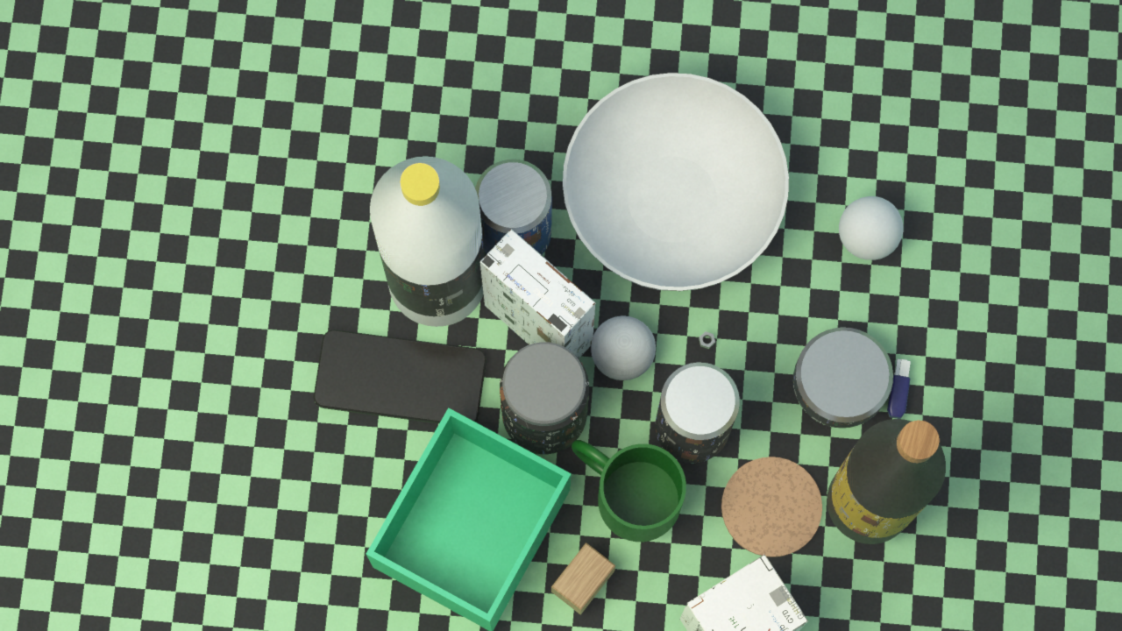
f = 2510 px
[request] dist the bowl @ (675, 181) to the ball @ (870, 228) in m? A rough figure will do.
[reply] approximately 0.2 m
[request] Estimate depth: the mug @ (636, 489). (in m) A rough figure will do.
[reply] approximately 2.2 m
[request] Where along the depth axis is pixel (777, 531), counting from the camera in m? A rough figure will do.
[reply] approximately 2.2 m
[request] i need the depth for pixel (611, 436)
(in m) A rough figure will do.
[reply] approximately 2.2 m
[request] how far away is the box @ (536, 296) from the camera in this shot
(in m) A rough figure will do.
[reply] approximately 2.1 m
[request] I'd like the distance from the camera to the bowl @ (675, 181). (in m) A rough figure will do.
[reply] approximately 2.3 m
